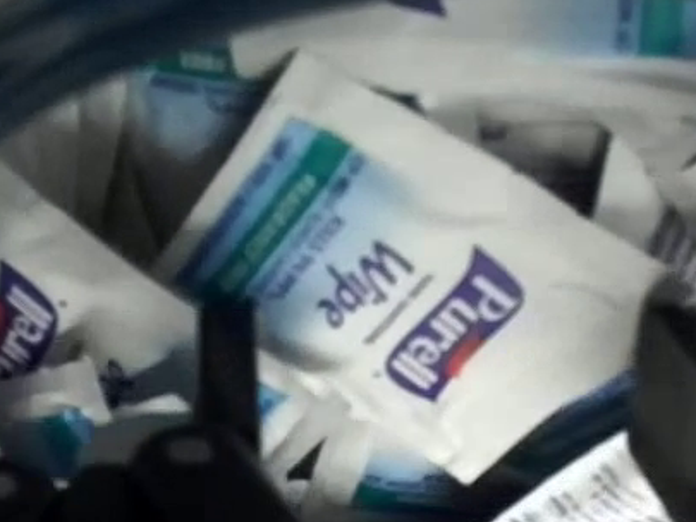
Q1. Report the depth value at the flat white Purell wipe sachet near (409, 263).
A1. Depth: 162mm.

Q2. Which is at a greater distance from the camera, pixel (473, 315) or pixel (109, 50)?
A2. Pixel (473, 315).

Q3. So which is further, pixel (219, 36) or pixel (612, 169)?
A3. My answer is pixel (612, 169).

